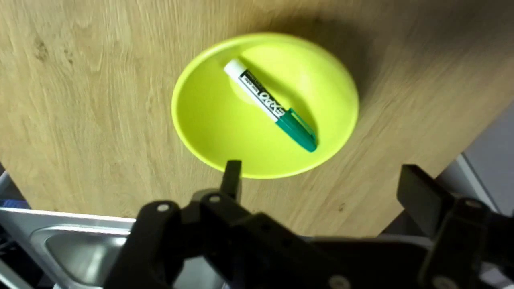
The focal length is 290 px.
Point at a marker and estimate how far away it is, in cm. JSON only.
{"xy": [284, 117], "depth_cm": 31.2}
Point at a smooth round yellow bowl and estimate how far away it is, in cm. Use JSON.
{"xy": [227, 131], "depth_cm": 32.7}
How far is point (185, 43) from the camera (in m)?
0.303
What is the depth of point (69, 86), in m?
0.338
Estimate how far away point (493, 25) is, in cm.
29.2
